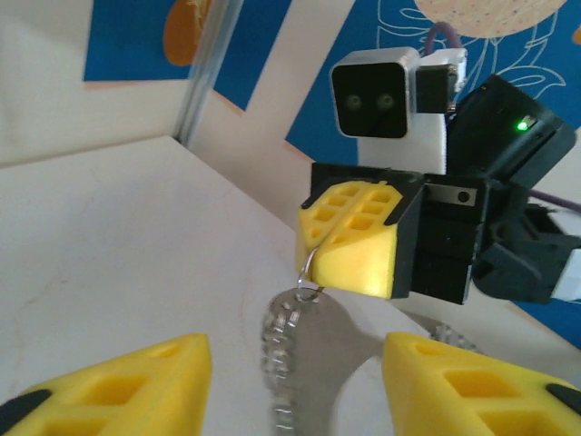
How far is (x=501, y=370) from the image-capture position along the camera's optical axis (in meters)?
0.069

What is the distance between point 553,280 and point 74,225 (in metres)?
0.565

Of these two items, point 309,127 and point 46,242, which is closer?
point 46,242

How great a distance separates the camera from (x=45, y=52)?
19.46 inches

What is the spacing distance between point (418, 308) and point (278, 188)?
399mm

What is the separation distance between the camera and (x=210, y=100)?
2.679ft

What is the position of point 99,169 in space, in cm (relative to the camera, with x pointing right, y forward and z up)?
(-33.8, 62.5, 8.5)

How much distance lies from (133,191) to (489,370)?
640 millimetres

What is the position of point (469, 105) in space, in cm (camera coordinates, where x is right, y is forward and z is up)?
(12.2, 24.2, 7.6)

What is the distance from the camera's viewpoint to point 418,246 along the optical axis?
7.86 inches

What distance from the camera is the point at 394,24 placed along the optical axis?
60.4 centimetres

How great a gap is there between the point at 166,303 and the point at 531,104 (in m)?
0.452

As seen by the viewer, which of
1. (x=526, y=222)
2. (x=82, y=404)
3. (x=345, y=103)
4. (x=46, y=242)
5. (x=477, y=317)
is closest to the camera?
(x=82, y=404)

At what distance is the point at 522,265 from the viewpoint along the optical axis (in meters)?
0.246

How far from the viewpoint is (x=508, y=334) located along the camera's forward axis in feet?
2.253

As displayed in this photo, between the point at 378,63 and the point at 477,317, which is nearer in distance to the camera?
the point at 378,63

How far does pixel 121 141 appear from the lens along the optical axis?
2.368ft
